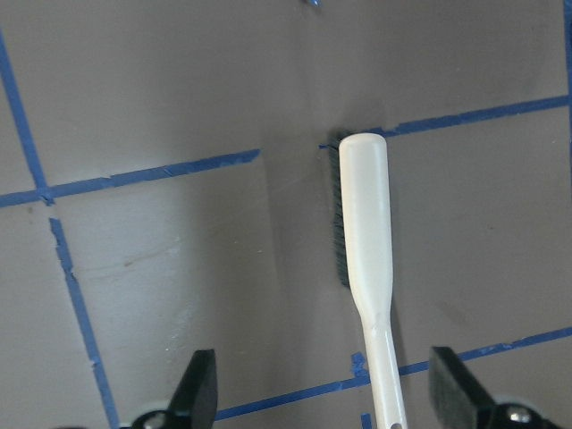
Tell the distance of the fingers tips to the brush handle near (364, 178). Give it in centimetres. A rough figure will do.
22 centimetres.
